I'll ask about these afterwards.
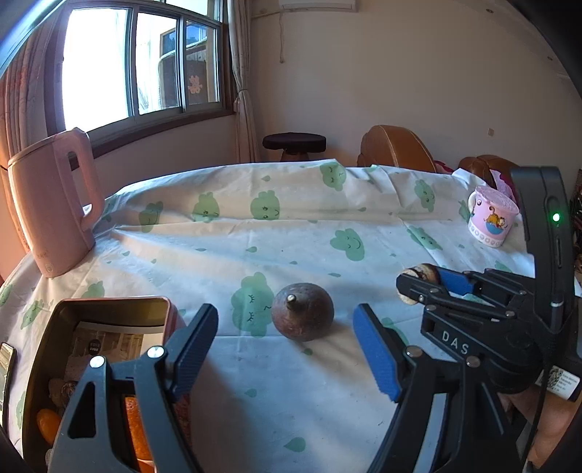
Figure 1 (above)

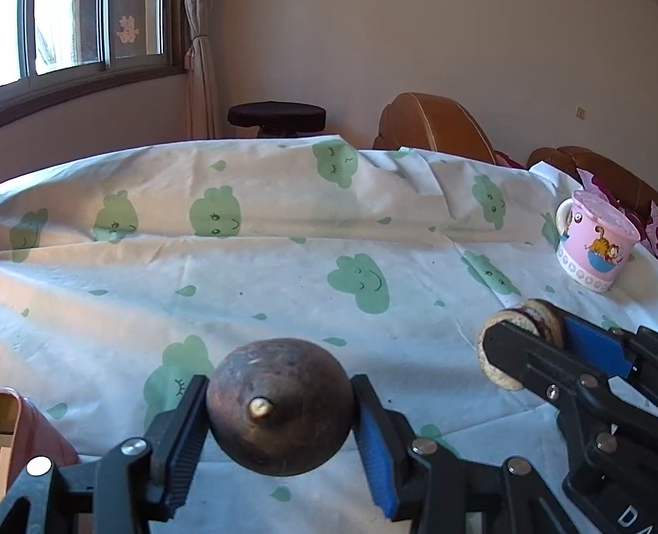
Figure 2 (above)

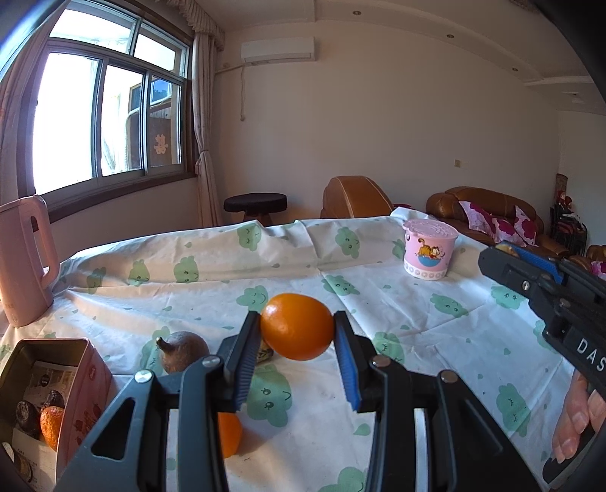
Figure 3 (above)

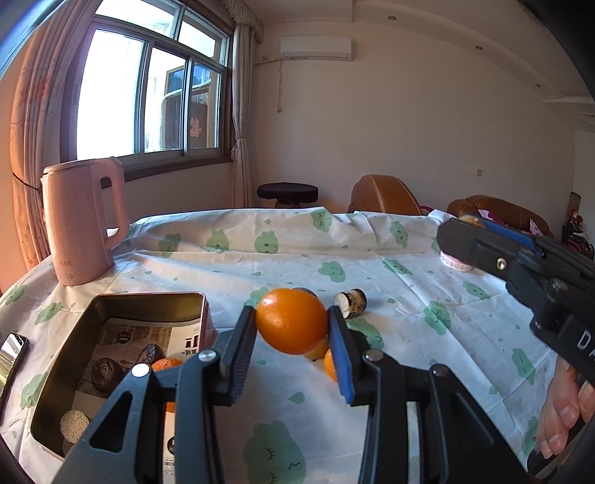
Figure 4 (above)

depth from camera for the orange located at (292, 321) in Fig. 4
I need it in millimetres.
I'd say 103 millimeters.
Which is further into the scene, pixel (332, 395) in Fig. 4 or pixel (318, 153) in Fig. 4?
Pixel (318, 153) in Fig. 4 is the more distant one.
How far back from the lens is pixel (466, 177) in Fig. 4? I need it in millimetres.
The depth is 2029 millimeters.
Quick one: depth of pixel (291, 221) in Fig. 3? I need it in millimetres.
Around 2561 millimeters.
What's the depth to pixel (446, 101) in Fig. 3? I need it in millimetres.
1819 millimeters.
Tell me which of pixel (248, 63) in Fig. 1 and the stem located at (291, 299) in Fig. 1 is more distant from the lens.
Pixel (248, 63) in Fig. 1 is more distant.
